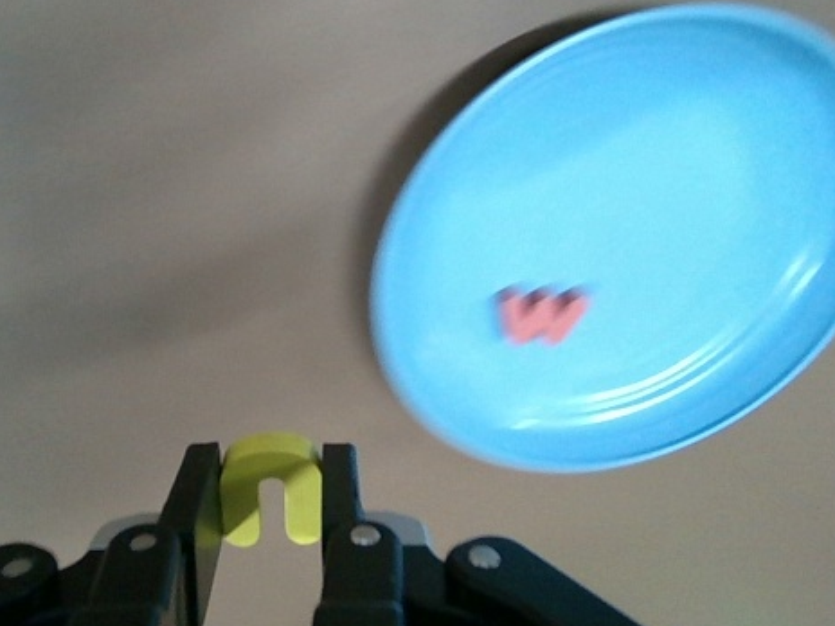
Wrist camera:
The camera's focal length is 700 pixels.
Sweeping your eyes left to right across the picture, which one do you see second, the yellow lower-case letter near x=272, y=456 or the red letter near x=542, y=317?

The red letter.

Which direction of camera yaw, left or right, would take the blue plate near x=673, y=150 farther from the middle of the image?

Left.

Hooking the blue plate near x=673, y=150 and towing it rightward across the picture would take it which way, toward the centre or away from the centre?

Away from the centre.

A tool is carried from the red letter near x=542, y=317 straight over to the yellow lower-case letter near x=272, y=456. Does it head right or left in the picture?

Left.

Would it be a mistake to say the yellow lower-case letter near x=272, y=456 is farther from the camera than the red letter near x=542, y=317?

Yes.

